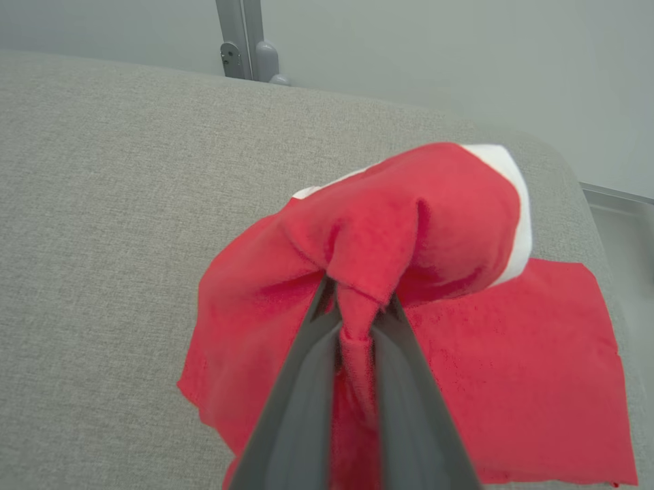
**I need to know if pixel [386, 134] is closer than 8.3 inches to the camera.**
No

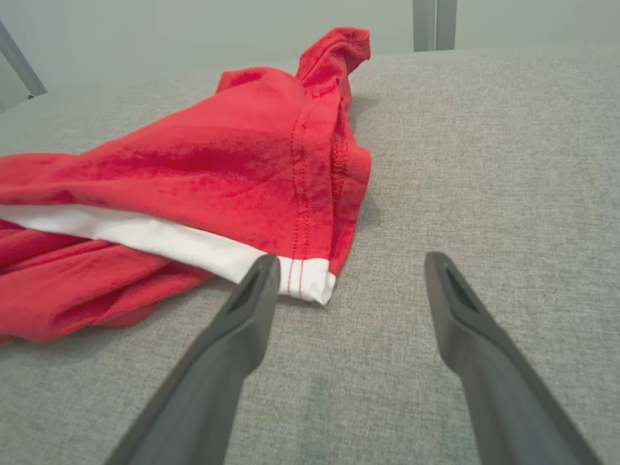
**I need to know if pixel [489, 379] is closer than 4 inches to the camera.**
Yes

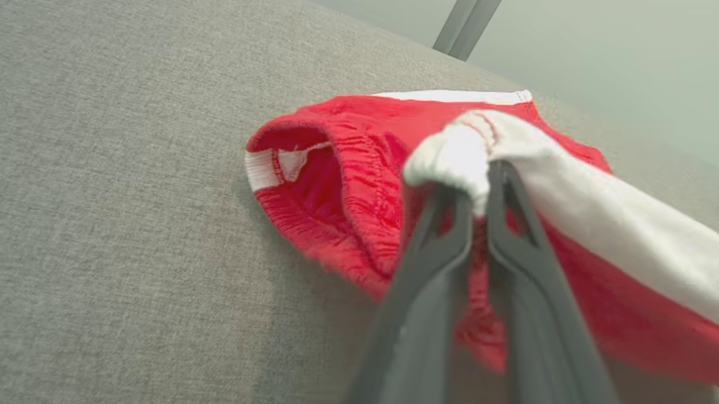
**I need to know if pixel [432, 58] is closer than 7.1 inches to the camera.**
No

